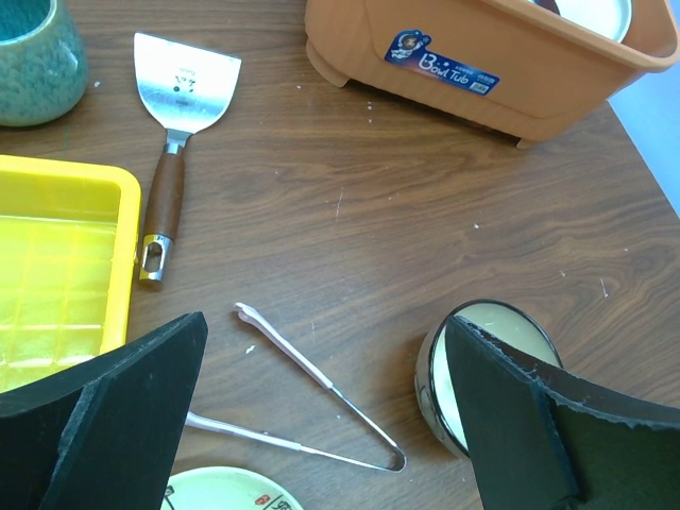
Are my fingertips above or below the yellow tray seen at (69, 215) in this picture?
Below
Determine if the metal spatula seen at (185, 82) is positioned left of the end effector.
Yes
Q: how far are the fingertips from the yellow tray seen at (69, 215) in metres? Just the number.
0.261
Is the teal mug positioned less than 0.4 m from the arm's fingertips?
Yes
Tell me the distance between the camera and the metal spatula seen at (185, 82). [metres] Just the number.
0.373
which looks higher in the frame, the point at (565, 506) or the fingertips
The fingertips
